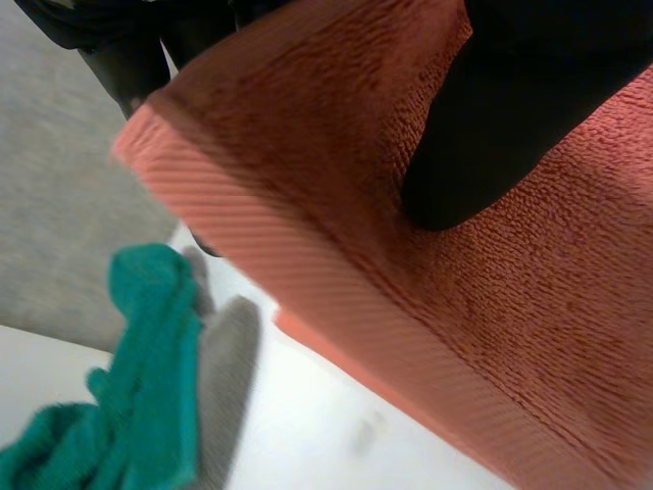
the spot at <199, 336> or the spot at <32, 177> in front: The spot at <199, 336>.
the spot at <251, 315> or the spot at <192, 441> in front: The spot at <192, 441>.
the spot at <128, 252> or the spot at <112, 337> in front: The spot at <128, 252>.
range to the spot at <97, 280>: 65.7 centimetres.
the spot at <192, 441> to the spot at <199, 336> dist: 8.4 centimetres.
